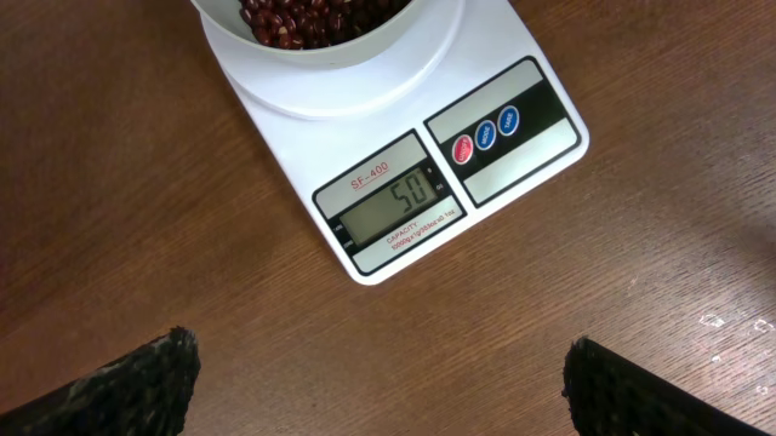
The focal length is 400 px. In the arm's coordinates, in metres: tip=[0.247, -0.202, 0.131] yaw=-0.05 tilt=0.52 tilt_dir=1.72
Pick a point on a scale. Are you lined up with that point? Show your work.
Scale: pixel (414, 137)
Where the gripper would land: (413, 289)
Offset right in the picture: about 0.001 m
Offset up in the picture: about 0.084 m
Picture right, in the arm's axes = (cos(yaw), sin(yaw)) = (cos(-0.05), sin(-0.05)) = (0.999, -0.050)
Picture up, in the arm's axes = (-sin(yaw), cos(yaw)) = (0.050, 0.999)
Move = offset right * picture right + offset up * picture up = 0.001 * (0.999, -0.050) + 0.084 * (0.050, 0.999) = (0.005, 0.084) m
New position = tip + move = (0.247, -0.202) + (0.005, 0.084) = (0.252, -0.118) m
Length of the move = sqrt(0.005^2 + 0.084^2) = 0.084 m
Lined up (within 0.02 m)? 0.084 >= 0.02, so no
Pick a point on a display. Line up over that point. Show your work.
Display: pixel (408, 194)
Where the gripper would land: (413, 289)
Offset right in the picture: about -0.003 m
Offset up in the picture: about 0.053 m
Picture right, in the arm's axes = (cos(yaw), sin(yaw)) = (cos(-0.05), sin(-0.05)) = (0.999, -0.050)
Picture up, in the arm's axes = (-sin(yaw), cos(yaw)) = (0.050, 0.999)
Move = offset right * picture right + offset up * picture up = -0.003 * (0.999, -0.050) + 0.053 * (0.050, 0.999) = (0.000, 0.053) m
New position = tip + move = (0.247, -0.202) + (0.000, 0.053) = (0.247, -0.149) m
Length of the move = sqrt(0.000^2 + 0.053^2) = 0.053 m
Lined up to begin with (within 0.02 m)? 0.053 >= 0.02, so no
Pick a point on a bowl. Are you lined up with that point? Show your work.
Bowl: pixel (337, 56)
Where the gripper would land: (413, 289)
Offset right in the picture: about -0.030 m
Offset up in the picture: about 0.108 m
Picture right, in the arm's axes = (cos(yaw), sin(yaw)) = (cos(-0.05), sin(-0.05)) = (0.999, -0.050)
Picture up, in the arm's axes = (-sin(yaw), cos(yaw)) = (0.050, 0.999)
Move = offset right * picture right + offset up * picture up = -0.030 * (0.999, -0.050) + 0.108 * (0.050, 0.999) = (-0.025, 0.109) m
New position = tip + move = (0.247, -0.202) + (-0.025, 0.109) = (0.222, -0.093) m
Length of the move = sqrt((-0.025)^2 + 0.109^2) = 0.112 m
Lined up (within 0.02 m)? 0.112 >= 0.02, so no
